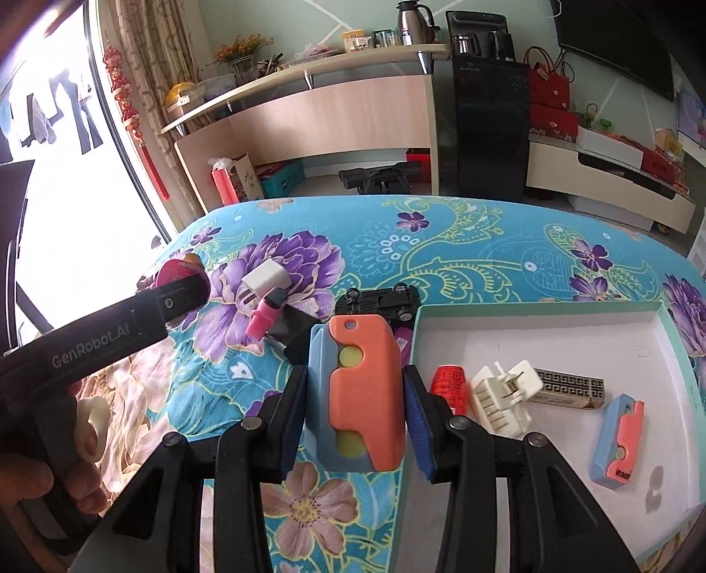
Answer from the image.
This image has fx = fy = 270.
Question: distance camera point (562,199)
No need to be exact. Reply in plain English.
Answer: Its depth is about 108cm.

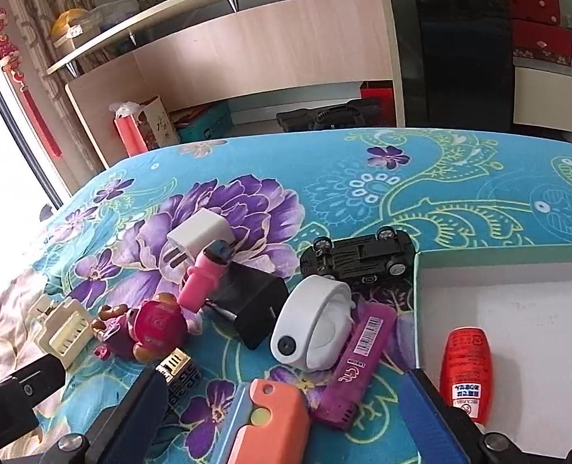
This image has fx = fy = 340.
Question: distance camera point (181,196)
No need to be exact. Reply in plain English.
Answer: Its depth is about 38cm.

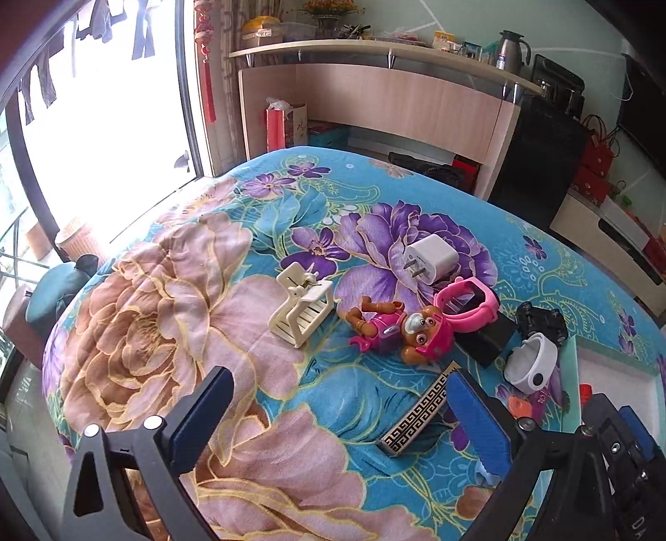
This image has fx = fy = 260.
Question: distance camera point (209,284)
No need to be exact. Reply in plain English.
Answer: Its depth is about 22cm.

